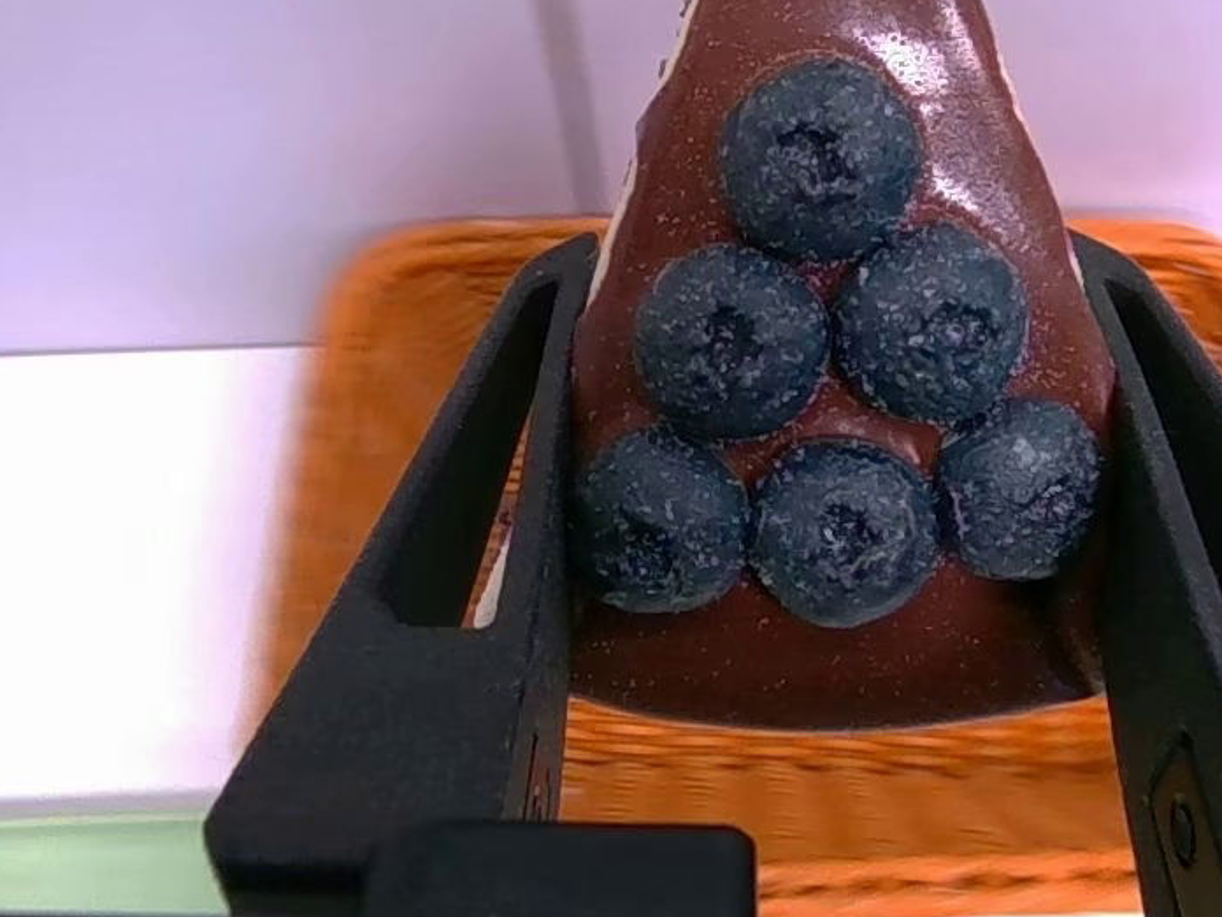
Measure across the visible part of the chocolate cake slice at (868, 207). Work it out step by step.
Actual size ≈ 4.0 cm
Edge pixels: (622, 201), (1059, 212)
Size in the image = sqrt((1059 - 622)^2 + (212 - 201)^2) = 437 px
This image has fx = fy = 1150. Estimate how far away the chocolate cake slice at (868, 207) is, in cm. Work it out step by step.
Depth = focal length * actual size / size in the image = 1150 * 4.0 / 437 = 10.5 cm
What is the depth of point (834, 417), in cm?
10.3
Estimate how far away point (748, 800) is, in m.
0.33
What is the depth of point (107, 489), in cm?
42.5
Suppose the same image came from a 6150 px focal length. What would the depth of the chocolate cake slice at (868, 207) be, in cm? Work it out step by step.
Depth = focal length * actual size / size in the image = 6150 * 4.0 / 437 = 56.3 cm
